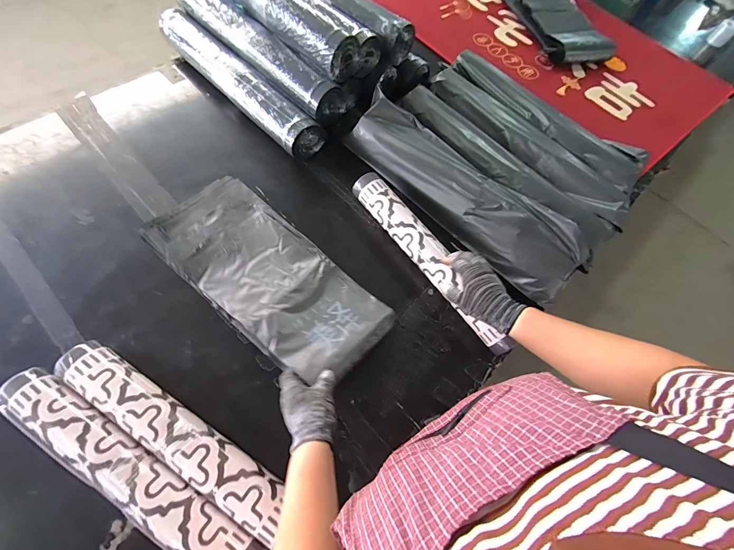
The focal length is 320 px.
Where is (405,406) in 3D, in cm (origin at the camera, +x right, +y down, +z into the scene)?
(7.1, 24.5, 59.7)

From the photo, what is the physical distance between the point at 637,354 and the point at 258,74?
3.055 feet

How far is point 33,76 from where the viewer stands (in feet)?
5.495

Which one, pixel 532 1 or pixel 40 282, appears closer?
pixel 40 282

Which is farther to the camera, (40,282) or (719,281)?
(719,281)

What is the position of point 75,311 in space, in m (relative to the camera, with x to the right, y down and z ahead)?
(-0.555, 0.070, 0.609)

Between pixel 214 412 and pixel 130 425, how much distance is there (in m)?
0.120

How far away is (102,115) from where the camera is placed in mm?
778

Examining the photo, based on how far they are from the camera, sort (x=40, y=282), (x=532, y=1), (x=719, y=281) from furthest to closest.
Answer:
(x=719, y=281)
(x=532, y=1)
(x=40, y=282)

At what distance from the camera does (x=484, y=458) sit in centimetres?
27.1

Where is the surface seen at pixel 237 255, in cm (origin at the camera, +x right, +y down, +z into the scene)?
(-27.4, -4.1, 67.5)

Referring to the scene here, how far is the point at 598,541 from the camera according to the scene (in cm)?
18.1

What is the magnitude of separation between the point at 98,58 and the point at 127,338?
81.95 inches

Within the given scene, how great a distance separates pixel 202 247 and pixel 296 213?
0.702ft

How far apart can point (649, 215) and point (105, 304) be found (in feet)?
7.968

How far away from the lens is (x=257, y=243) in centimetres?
68.9

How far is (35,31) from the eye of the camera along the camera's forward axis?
5.525 ft

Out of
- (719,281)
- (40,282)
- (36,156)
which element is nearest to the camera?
(40,282)

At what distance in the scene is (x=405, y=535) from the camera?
0.246 meters

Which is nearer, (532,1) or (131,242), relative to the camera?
(131,242)

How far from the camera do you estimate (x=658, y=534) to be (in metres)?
0.170

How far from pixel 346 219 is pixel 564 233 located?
1.506ft

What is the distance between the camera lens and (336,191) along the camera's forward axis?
0.777m
